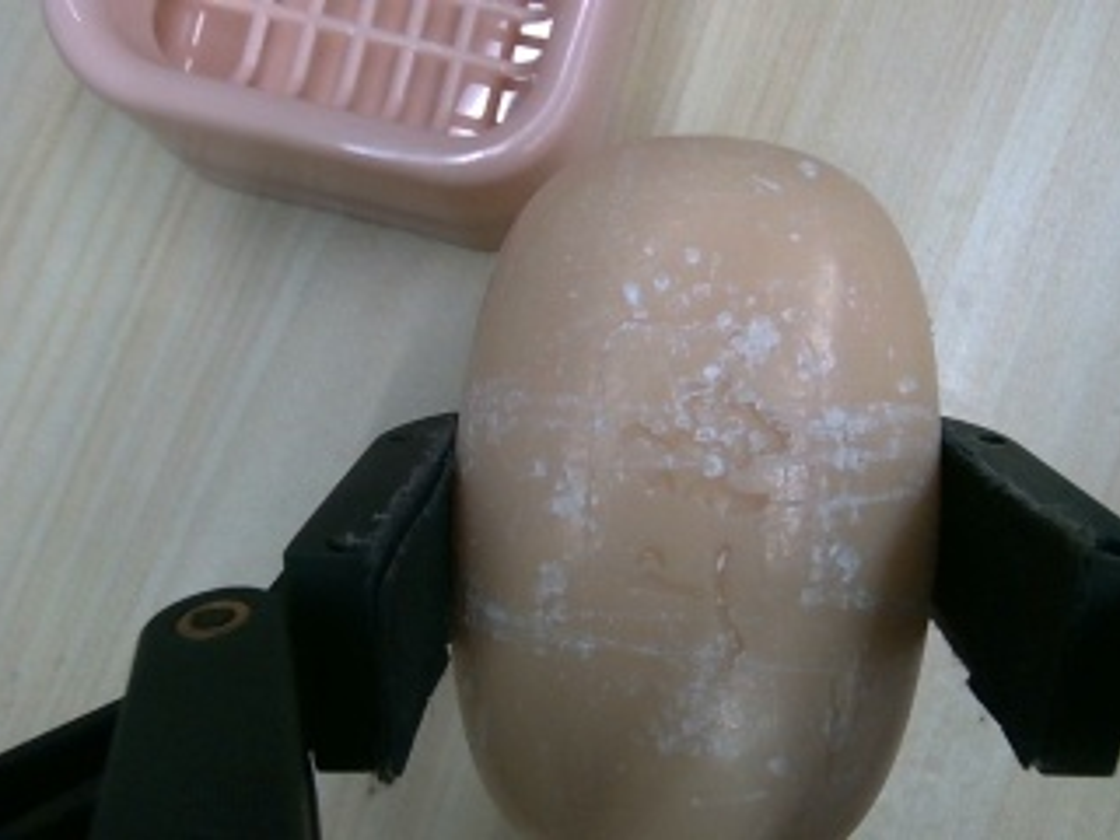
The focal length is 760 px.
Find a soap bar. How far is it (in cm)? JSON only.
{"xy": [698, 484], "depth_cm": 7.3}
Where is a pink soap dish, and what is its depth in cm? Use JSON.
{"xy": [306, 113], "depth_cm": 11.2}
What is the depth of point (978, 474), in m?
0.082
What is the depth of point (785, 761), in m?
0.074
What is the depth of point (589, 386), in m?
0.075
